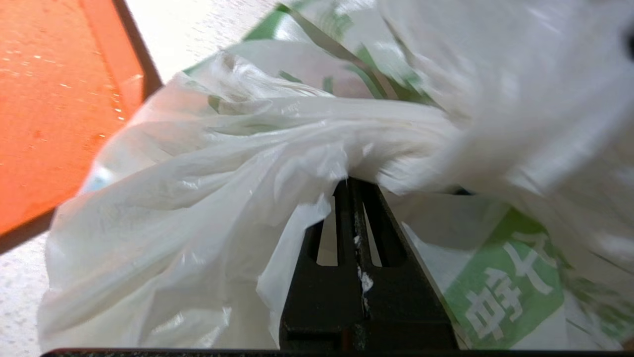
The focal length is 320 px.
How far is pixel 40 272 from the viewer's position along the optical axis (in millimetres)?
268

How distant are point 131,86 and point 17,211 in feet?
0.490

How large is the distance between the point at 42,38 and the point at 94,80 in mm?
83

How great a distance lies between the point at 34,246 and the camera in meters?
0.275

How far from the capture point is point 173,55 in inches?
12.98

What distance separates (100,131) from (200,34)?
140 millimetres

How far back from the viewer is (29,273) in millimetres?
268

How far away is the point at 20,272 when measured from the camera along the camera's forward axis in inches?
10.58

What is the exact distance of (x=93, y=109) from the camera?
310 millimetres

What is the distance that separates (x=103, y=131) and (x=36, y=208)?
89 mm

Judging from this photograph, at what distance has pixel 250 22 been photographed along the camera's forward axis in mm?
335

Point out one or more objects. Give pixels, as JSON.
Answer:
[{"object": "bag", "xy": [207, 198]}]

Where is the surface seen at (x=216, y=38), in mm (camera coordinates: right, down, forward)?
(-103, -148, 336)

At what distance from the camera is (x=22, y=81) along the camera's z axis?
325 mm

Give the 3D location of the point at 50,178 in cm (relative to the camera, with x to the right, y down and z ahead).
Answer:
(-24.2, -0.3, 29.5)
